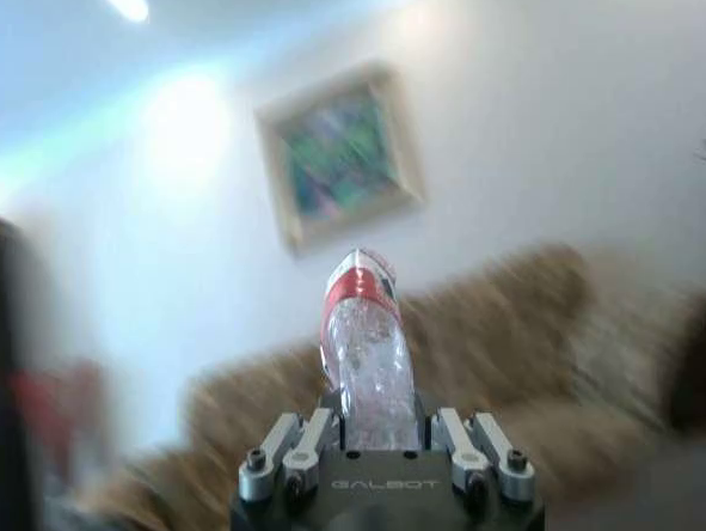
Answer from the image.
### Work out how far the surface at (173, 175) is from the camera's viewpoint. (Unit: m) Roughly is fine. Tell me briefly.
The camera depth at the surface at (173, 175) is 2.4 metres.

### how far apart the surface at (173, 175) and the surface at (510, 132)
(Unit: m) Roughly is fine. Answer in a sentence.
From the surface at (173, 175) to the surface at (510, 132) it is 2.0 metres.

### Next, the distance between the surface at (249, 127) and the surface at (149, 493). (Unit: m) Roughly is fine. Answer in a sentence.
The direct distance between the surface at (249, 127) and the surface at (149, 493) works out to 1.6 metres.

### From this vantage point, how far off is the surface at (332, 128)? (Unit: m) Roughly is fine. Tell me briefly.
The surface at (332, 128) is at a depth of 2.3 metres.

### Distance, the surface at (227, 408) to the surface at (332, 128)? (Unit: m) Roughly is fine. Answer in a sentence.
Measured point to point, the surface at (227, 408) and the surface at (332, 128) are 1.3 metres apart.

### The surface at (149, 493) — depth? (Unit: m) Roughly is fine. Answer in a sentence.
From the viewpoint of this photo, the surface at (149, 493) is 1.5 metres away.

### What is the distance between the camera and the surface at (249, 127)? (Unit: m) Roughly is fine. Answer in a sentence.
The surface at (249, 127) has a depth from the camera of 2.4 metres.

